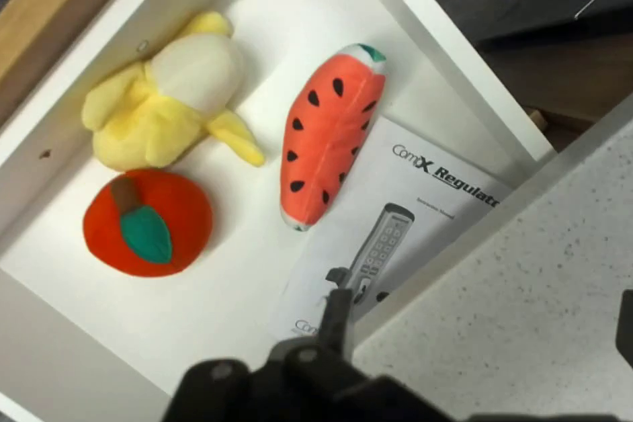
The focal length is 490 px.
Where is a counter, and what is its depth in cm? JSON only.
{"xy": [561, 228], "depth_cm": 23.7}
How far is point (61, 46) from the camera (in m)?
0.261
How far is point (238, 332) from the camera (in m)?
0.432
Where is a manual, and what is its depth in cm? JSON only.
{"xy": [386, 234], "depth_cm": 39.8}
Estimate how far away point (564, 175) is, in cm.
23.1
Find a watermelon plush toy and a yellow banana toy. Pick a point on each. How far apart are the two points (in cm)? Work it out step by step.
Watermelon plush toy: at (332, 138), depth: about 33.0 cm
Yellow banana toy: at (199, 74), depth: about 31.1 cm
Offset across the image: about 8.9 cm
Depth offset = 33.0 - 31.1 = 1.9 cm
Straight-line distance = sqrt(offset across the image^2 + depth offset^2) = sqrt(8.9^2 + 1.9^2) = 9.1 cm
